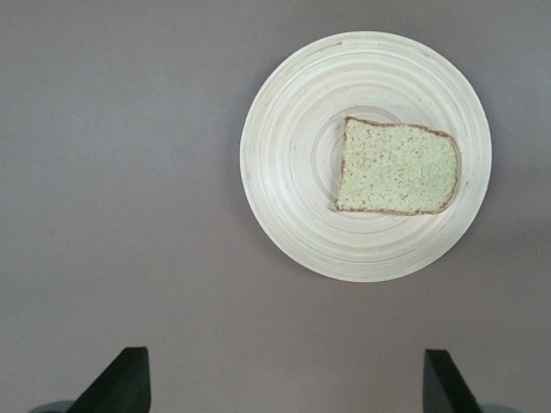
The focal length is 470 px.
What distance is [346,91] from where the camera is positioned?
1.859ft

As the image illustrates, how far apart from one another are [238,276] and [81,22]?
1.267 feet

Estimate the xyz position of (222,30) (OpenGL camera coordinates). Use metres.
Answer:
(-0.066, 0.223, -0.593)

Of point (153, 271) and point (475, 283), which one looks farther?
point (153, 271)

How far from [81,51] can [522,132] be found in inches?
22.67

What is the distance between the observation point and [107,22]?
608 mm

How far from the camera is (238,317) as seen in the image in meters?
0.64

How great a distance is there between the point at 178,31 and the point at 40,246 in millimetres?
345

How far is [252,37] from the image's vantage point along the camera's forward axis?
59.1 centimetres

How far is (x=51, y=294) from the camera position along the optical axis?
2.194 feet

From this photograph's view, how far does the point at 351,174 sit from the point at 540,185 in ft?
0.81

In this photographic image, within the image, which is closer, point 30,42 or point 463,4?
point 463,4

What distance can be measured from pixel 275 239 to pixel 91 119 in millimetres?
289

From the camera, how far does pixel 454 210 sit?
547 millimetres

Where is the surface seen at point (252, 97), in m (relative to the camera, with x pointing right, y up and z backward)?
(-0.028, 0.140, -0.603)

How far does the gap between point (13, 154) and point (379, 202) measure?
1.598 feet

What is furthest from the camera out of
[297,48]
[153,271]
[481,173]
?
[153,271]

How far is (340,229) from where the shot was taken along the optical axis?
590 millimetres

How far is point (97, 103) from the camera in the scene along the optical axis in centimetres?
62.4

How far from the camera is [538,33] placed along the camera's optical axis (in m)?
0.54

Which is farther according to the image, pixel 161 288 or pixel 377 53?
pixel 161 288

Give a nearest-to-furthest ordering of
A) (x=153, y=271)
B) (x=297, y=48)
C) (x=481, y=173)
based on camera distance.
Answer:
(x=481, y=173)
(x=297, y=48)
(x=153, y=271)

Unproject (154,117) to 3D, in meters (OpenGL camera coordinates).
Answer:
(-0.156, 0.116, -0.618)
